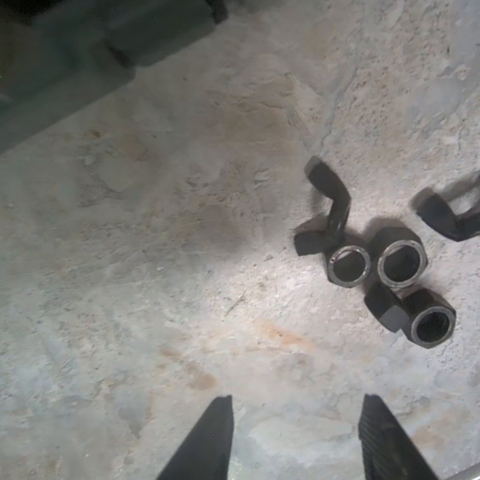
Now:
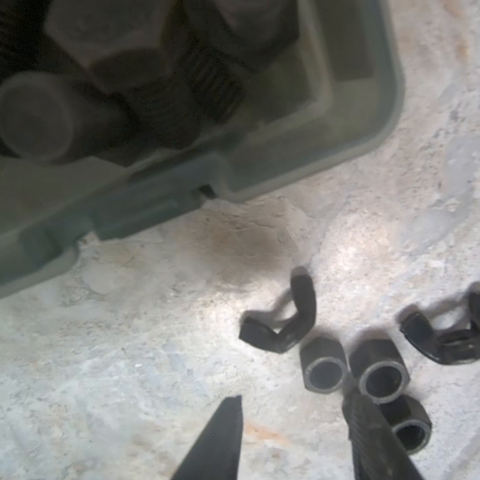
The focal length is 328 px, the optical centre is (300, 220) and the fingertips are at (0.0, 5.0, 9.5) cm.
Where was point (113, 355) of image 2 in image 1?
[134, 258]
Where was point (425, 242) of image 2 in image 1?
[437, 117]
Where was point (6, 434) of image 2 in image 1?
[39, 349]
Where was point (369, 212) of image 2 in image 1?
[378, 85]
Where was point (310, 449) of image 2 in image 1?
[335, 354]
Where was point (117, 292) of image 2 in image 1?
[133, 189]
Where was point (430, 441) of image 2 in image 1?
[455, 338]
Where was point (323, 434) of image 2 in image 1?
[347, 336]
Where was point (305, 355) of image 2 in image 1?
[327, 247]
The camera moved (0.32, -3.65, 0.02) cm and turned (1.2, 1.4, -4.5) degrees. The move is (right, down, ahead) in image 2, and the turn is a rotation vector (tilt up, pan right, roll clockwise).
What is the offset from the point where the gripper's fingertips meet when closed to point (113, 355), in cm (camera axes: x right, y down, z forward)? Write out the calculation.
Match in image 1: (134, 258)
Lens distortion: small
Corrected for the turn = (134, 258) rotated by (-1.2, -1.4, 4.5) degrees = (121, 252)
Shift in y = 252 - 355 = -103 px
Pixels from centre = 252 - 220 = 32 px
Depth = (focal length × move down - pixels from centre × move ahead) / shift = (328 × (-3.65) - 32 × 0.02) / (-103) = (-1197.2 - 0.64) / (-103) = -1197.84 / (-103) = 11.6 cm
Right of the camera ≈ -6.6 cm
Down from the camera ≈ 4.5 cm
From the fingertips = (right, down, depth) - fingertips = (-6.6, 4.5, 11.6) - (0.0, 5.0, 9.5) = (-6.6, -0.5, 2.1) cm
Would closing now pinch that exact spot? no
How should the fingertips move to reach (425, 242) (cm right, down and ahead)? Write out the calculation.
Match in image 1: (437, 117)
Lens distortion: small
Corrected for the turn = (437, 117) rotated by (-1.2, -1.4, 4.5) degrees = (434, 136)
Shift in y = 136 - 242 = -106 px
Pixels from centre = 136 - 220 = -84 px
Depth = (focal length × move down - pixels from centre × move ahead) / shift = (328 × (-3.65) - (-84) × 0.02) / (-106) = (-1197.2 - (-1.68)) / (-106) = -1195.52 / (-106) = 11.3 cm
Right of the camera = (x - centre x) × depth / focal length = (425 - 300) × 11.3 / 328 = 4.3 cm
Down from the camera = (y - centre y) × depth / focal length = (242 - 220) × 11.3 / 328 = 0.8 cm
From the fingertips = (right, down, depth) - fingertips = (4.3, 0.8, 11.3) - (0.0, 5.0, 9.5) = (4.3, -4.2, 1.8) cm
Would closing now pinch that exact spot? no
